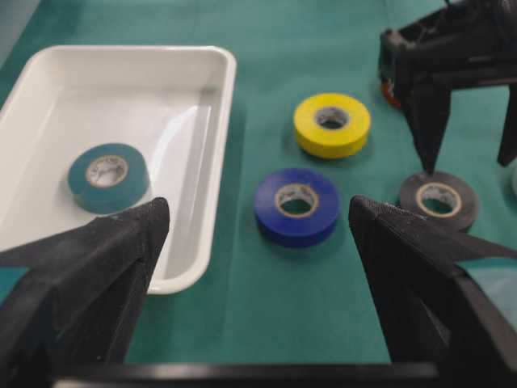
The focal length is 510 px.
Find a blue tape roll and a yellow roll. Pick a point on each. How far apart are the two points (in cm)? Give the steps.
Blue tape roll: at (305, 229), depth ≈ 42.8 cm
Yellow roll: at (331, 120), depth ≈ 52.7 cm
Gap across the image ≈ 11.1 cm
Depth gap = 52.7 - 42.8 = 9.9 cm
Straight-line distance = √(gap across the image² + depth gap²) = √(11.1² + 9.9²) = 14.9 cm
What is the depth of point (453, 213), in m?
0.431
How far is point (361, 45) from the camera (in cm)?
61.0
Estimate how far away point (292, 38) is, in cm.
62.5
